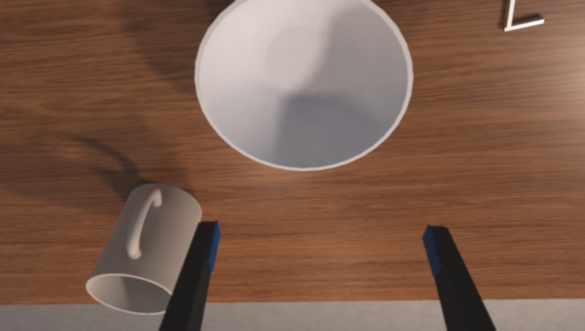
Operator check: the mug at pixel (152, 254) left or right of TCP? Tell me briefly.
=> I'd say left.
I'm aiming for the surface at (337, 265): left or right from here? Tell me briefly.
=> Going by the photo, right.
What's the approach-axis offset to the mug at pixel (152, 254) from the fingertips in inches? Tell me briefly.
=> Around 3.2 inches to go.
Right or left: which way to slide the gripper toward the surface at (119, 237)? Tell me briefly.
=> Left for the surface at (119, 237).
What's the spacing between the jaw tips and the bowl at pixel (303, 80) in inches? Tell me briefly.
=> About 6.2 inches.
